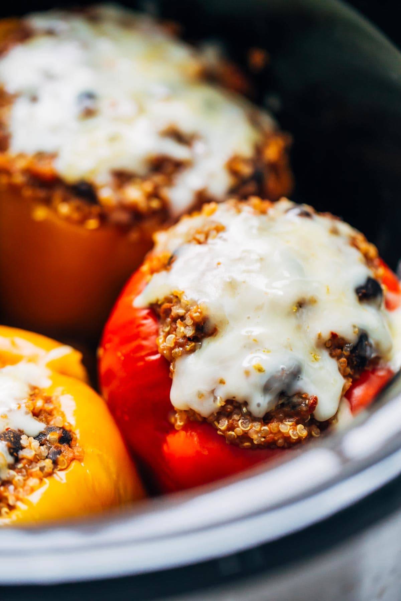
Q: Depth estimate for the melted white cheese seen at x=269, y=306, please.
[1] 0.495m
[2] 0.267m
A: [2] 0.267m
Q: Depth estimate for the black bean seen at x=282, y=379, please.
[1] 0.804m
[2] 0.147m
[3] 0.457m
[4] 0.260m
A: [4] 0.260m
Q: Depth estimate for pixel x=280, y=280, please.
[1] 0.271m
[2] 1.244m
[3] 0.581m
[4] 2.662m
A: [1] 0.271m
Q: Depth estimate for pixel x=47, y=106, please.
[1] 0.239m
[2] 0.161m
[3] 0.356m
A: [3] 0.356m
